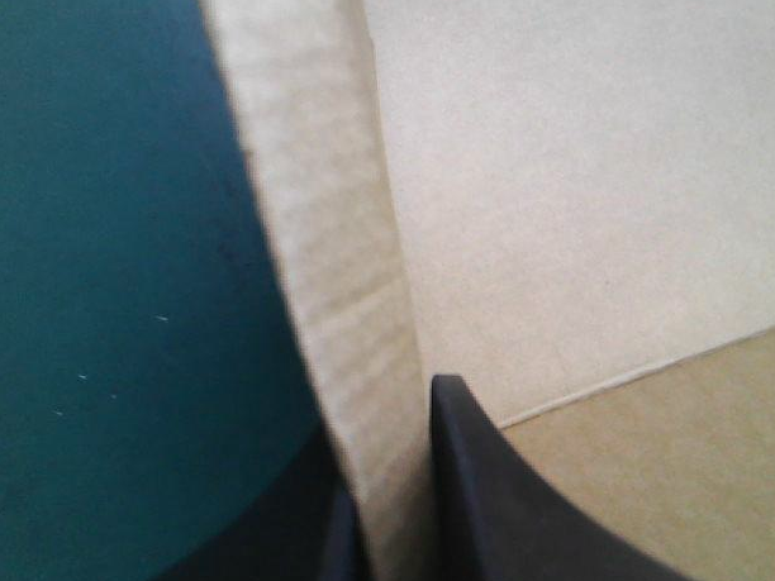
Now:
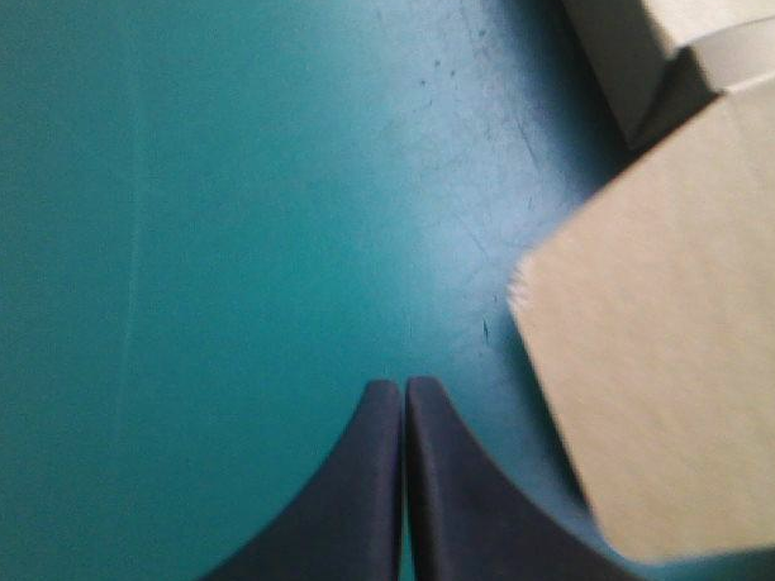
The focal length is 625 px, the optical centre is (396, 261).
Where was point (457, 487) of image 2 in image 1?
on the gripper
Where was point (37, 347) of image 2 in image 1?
out of view
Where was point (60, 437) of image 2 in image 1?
out of view
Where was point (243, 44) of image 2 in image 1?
out of view
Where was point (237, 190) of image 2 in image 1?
out of view
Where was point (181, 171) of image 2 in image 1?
out of view
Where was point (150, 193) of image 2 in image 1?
out of view
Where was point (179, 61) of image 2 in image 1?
out of view
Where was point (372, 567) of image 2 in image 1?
on the gripper
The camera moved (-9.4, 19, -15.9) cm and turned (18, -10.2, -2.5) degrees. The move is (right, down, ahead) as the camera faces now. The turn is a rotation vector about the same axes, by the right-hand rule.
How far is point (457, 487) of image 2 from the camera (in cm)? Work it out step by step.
In image 1: it moves with the camera, so can't triangulate
Depth: about 7.9 cm
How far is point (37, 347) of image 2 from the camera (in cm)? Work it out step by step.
In image 1: out of view, so can't triangulate
Depth: about 32.5 cm
